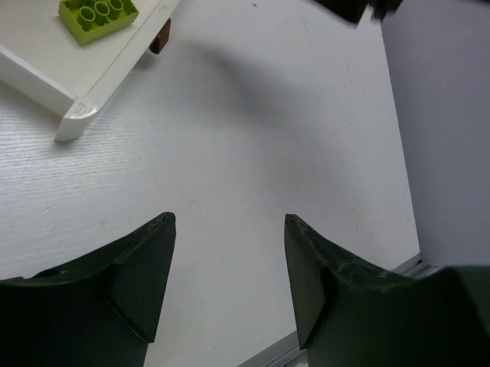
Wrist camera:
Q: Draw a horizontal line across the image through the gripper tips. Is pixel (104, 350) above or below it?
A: Below.
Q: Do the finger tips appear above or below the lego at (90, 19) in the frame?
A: Below.
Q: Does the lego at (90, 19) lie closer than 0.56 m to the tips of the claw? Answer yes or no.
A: Yes.
